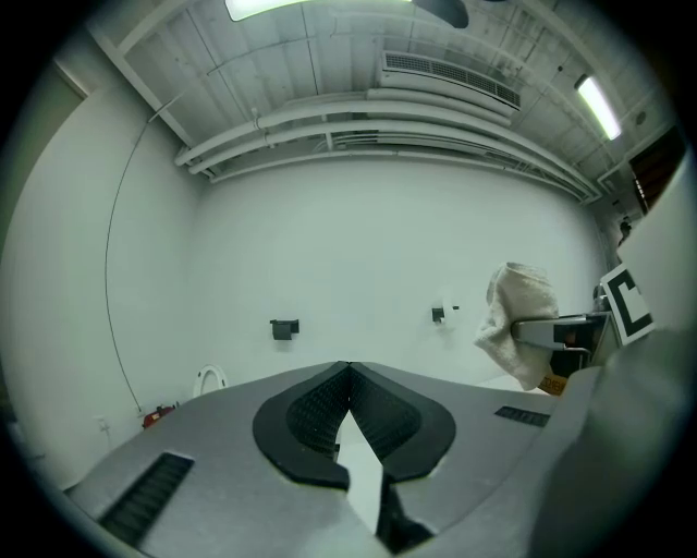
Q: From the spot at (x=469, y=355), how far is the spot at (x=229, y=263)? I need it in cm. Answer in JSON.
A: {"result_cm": 225.0}
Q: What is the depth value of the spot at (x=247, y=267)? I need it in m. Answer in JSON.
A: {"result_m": 1.296}
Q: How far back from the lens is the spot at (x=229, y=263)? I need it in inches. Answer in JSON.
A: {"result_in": 51.6}
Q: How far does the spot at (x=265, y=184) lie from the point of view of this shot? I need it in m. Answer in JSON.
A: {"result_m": 1.436}
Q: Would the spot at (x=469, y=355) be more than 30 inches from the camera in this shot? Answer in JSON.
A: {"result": true}
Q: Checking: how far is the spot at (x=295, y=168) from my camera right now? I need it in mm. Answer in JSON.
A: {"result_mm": 1453}
